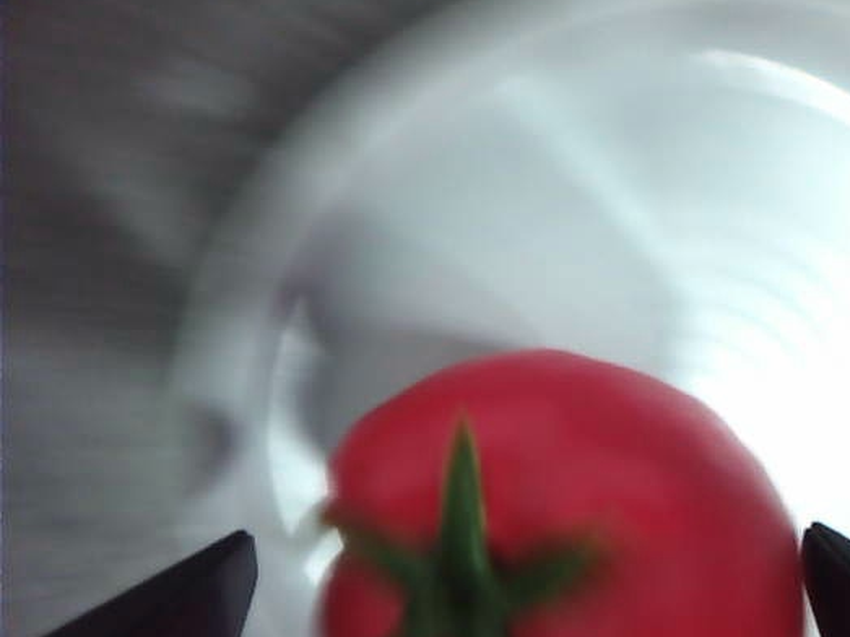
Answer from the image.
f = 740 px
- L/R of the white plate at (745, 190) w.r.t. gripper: right
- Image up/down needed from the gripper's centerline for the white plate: up
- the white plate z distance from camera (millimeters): 139
